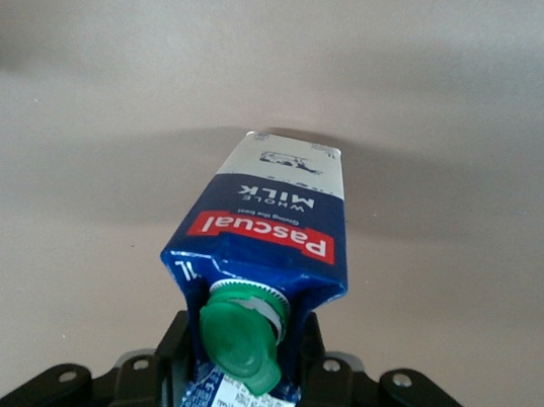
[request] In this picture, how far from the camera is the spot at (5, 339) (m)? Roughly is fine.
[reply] I'd say 0.46 metres.
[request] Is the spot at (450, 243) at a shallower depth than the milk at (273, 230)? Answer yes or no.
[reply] No
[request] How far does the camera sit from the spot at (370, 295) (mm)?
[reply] It's 404 millimetres away.
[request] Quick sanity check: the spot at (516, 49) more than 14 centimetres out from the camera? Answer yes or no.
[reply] Yes
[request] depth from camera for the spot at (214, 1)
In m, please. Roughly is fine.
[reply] About 0.31 metres.
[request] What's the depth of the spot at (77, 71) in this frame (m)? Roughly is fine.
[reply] Its depth is about 0.34 metres.
